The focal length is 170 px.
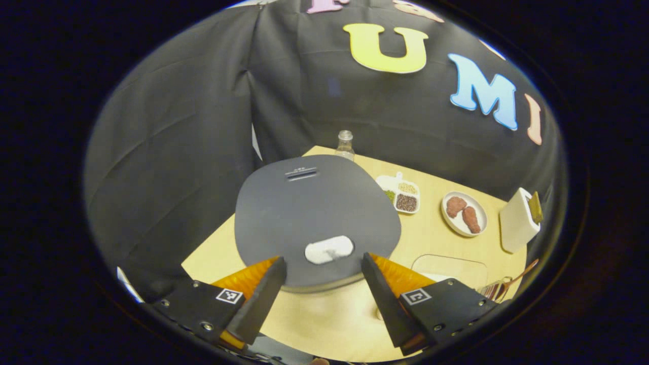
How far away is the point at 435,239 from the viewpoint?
39.1cm

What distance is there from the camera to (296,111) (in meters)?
0.75

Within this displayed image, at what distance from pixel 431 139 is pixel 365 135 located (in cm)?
31.2

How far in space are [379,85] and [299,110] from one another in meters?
0.42

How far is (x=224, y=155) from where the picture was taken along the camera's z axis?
0.74 metres

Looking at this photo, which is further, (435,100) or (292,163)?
(435,100)

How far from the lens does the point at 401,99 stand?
0.51 meters

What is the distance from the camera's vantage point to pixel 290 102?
723mm

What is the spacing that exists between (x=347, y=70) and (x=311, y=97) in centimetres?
23.5

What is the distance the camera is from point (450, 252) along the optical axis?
33.8cm

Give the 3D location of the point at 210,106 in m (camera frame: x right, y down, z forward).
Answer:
(-0.565, -0.449, 0.551)

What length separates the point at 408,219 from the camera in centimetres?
46.8

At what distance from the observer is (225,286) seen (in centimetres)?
7.3

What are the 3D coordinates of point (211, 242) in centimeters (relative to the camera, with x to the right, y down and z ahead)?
(-36.2, 19.9, 39.5)

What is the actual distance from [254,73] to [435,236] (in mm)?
1173

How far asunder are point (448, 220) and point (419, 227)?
0.12 meters

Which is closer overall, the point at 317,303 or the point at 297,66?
the point at 317,303

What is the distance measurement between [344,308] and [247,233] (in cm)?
28.7

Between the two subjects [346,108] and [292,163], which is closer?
[292,163]

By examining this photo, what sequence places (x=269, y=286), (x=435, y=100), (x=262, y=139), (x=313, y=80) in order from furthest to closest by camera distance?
(x=262, y=139), (x=313, y=80), (x=435, y=100), (x=269, y=286)

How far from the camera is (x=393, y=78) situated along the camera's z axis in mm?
463

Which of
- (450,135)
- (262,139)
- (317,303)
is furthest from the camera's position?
(262,139)

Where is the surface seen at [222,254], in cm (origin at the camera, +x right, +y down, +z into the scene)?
(-29.9, 22.4, 36.8)
